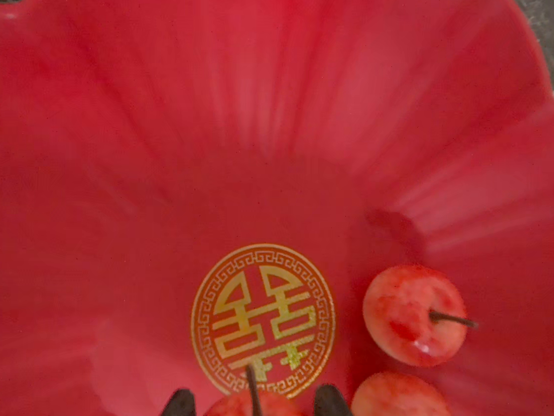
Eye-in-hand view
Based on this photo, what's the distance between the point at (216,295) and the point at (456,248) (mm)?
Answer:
101
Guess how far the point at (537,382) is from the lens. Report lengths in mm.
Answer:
126
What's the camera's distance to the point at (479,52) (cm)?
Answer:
11.9
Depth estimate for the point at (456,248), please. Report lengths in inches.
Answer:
5.7
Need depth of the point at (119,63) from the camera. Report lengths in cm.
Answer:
10.6
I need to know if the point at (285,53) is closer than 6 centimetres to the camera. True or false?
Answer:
false
